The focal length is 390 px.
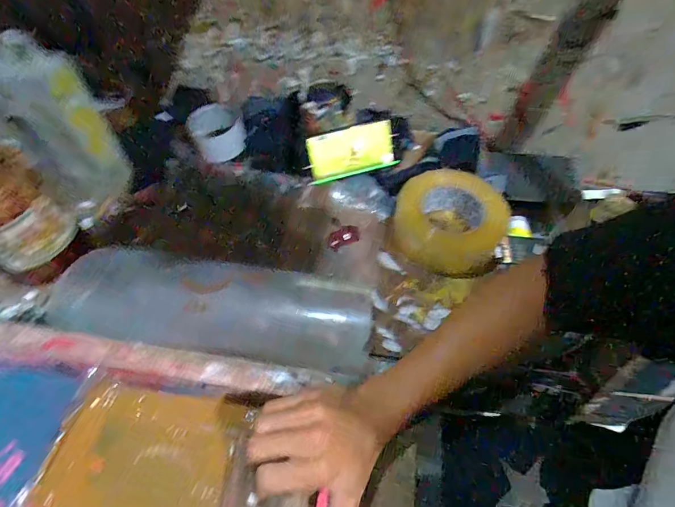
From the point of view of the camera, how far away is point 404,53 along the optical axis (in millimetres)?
538

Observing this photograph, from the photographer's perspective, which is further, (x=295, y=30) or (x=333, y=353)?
(x=295, y=30)

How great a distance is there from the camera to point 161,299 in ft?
1.405

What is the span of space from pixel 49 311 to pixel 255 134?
14.12 inches

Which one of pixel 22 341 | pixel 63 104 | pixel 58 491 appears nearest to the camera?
pixel 58 491

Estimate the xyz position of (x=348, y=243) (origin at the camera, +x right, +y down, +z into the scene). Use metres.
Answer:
(0.015, -0.014, 0.525)

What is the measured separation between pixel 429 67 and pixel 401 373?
1.401 feet

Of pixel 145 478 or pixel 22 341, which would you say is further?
pixel 22 341

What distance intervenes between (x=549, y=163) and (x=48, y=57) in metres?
0.720

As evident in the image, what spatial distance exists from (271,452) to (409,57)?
1.698ft

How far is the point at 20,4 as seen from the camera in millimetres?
467

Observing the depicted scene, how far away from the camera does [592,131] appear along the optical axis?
611mm

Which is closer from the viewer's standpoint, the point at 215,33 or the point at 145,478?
the point at 145,478

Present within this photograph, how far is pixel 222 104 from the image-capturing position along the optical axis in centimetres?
63.5

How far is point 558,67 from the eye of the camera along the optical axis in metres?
0.512

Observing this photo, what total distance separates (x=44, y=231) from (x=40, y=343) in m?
0.125

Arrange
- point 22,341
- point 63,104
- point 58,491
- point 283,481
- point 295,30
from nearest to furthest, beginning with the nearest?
point 283,481 → point 58,491 → point 22,341 → point 63,104 → point 295,30

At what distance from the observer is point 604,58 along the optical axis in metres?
0.501

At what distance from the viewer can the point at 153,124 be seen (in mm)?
610

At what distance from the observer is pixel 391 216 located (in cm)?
54.2

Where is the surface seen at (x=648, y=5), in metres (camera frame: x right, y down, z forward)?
(0.352, -0.280, 0.438)

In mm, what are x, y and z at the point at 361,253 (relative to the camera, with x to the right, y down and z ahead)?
(31, 0, 515)

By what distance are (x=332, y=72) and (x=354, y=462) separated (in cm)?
52.6
